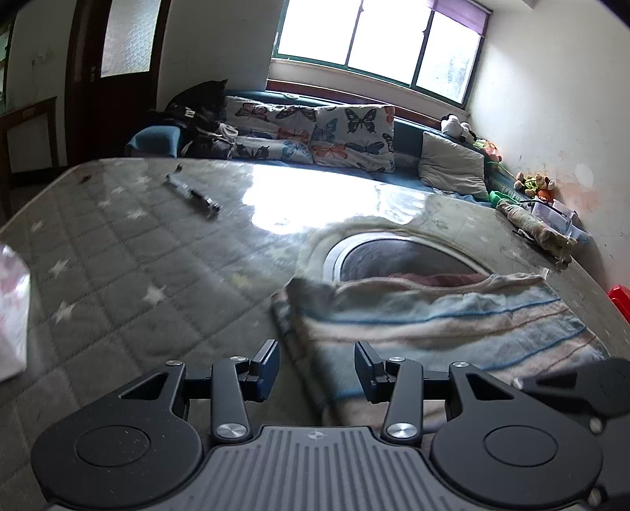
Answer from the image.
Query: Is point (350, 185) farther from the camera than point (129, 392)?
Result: yes
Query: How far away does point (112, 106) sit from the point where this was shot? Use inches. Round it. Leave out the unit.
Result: 61
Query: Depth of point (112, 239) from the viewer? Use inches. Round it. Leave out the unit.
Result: 10
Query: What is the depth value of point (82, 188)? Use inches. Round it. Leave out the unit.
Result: 13
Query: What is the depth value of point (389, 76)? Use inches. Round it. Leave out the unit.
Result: 91
